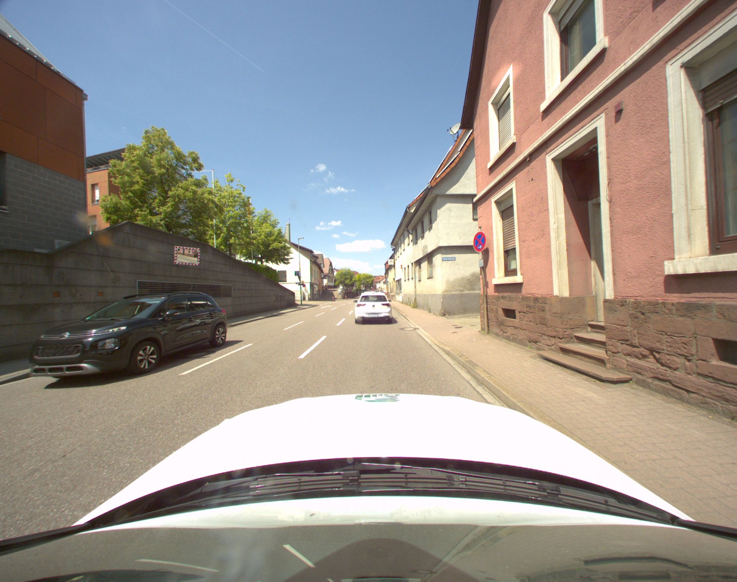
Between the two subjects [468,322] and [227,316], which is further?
[468,322]

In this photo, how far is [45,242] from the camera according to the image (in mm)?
9353

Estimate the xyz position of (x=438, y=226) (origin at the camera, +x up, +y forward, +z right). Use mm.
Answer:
(2965, 13184, 3085)

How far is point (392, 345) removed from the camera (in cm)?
760

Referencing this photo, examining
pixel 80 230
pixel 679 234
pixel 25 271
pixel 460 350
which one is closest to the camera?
pixel 679 234

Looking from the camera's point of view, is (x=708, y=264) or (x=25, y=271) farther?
(x=25, y=271)

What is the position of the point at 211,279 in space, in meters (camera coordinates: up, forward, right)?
(0.53, 15.45, -9.07)

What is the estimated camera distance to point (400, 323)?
505 inches

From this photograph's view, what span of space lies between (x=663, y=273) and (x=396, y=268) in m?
31.1

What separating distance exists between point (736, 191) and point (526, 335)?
364 cm

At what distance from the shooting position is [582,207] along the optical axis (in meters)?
5.07

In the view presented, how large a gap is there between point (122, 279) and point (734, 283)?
14.5 metres

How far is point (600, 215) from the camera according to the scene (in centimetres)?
401

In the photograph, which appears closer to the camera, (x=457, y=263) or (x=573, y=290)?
(x=573, y=290)

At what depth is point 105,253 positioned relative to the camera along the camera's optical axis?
931 centimetres

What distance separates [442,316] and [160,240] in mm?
12960

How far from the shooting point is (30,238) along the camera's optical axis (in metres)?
8.97

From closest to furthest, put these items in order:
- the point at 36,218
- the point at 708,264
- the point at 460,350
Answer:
the point at 708,264 < the point at 460,350 < the point at 36,218

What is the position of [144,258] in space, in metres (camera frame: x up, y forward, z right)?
(1.21, 10.95, -9.11)

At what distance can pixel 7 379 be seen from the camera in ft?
17.8

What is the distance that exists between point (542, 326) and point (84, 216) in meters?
15.8

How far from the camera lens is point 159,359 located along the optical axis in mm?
5911

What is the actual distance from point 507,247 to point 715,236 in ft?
12.8
